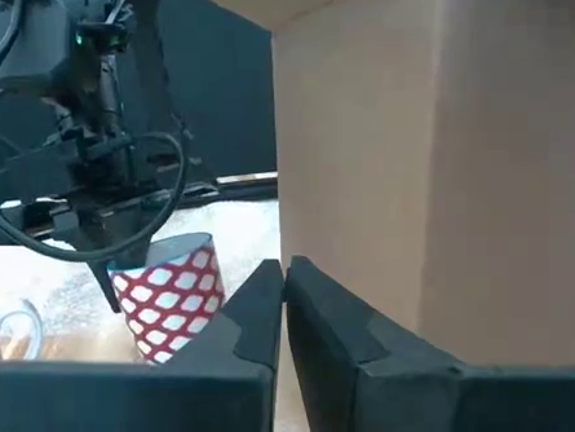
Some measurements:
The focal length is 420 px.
In photo terms, if a rope tied to the mug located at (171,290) is pulled leftwards, does the mug move away from the centre or toward the centre?
=> away from the centre
Which way should the wrist shift in the image, right or left, to go from hovering above the mug to hovering above the handle?
=> left
If the handle were moved across to the opposite side of the gripper, which way would it go in the image, right or left?
=> right
